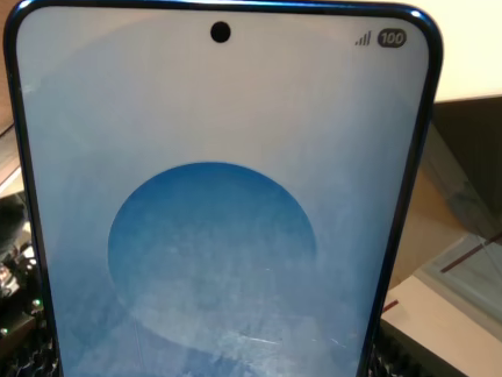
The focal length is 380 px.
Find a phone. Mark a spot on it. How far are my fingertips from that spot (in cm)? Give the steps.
Where the fingertips would meet: at (207, 337), depth ~ 9.5 cm
Phone: at (222, 115), depth ~ 7.0 cm
Forward = object depth - fingertip depth = 7.0 - 9.5 = -2.5 cm
Right of the fingertips ~ 0.3 cm
Down from the fingertips ~ -5.0 cm
Distance = sqrt(forward**2 + right**2 + down**2) = sqrt((-2.5)**2 + 0.3**2 + (-5.0)**2) = 5.6 cm
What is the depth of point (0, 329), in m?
0.459
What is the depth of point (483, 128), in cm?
82.3
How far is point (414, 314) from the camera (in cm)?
285.1
